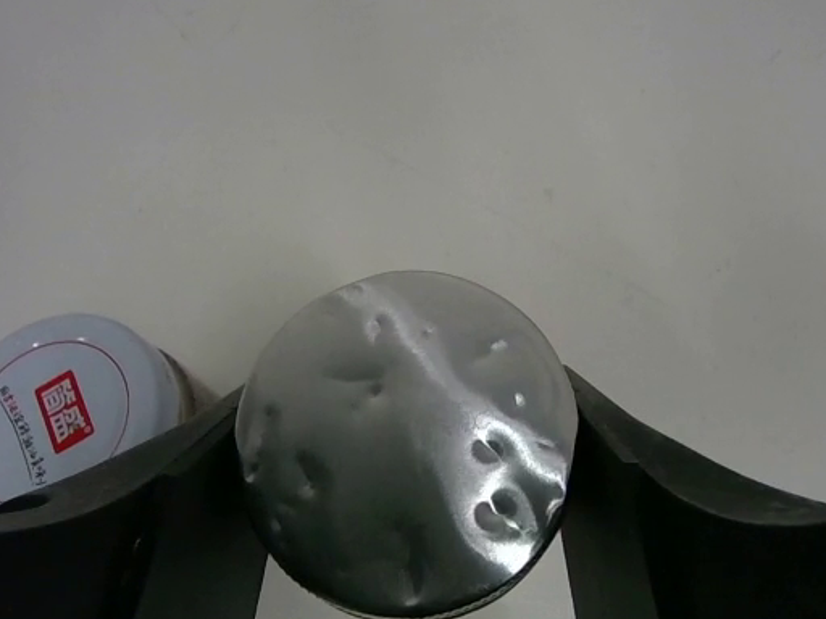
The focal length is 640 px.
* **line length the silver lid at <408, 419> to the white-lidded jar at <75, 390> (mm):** 114
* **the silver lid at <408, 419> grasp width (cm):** 5
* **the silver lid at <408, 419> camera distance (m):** 0.10
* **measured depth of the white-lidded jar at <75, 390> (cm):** 17
